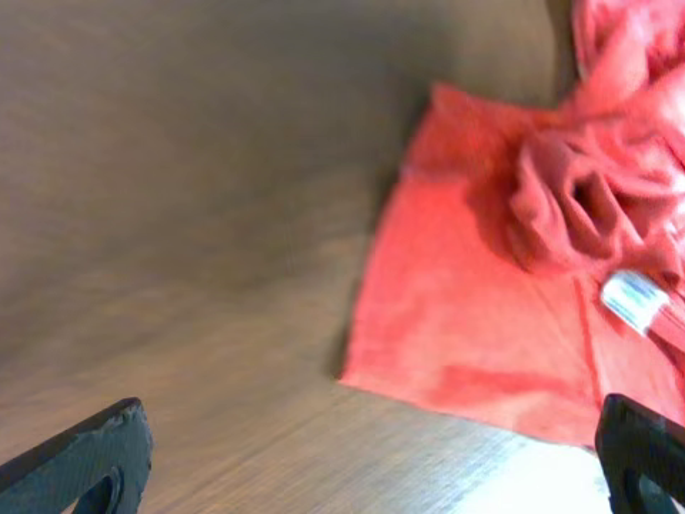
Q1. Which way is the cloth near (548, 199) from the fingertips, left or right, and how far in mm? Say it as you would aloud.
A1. right: one hundred six millimetres

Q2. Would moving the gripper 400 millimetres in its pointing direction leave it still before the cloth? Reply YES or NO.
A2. NO

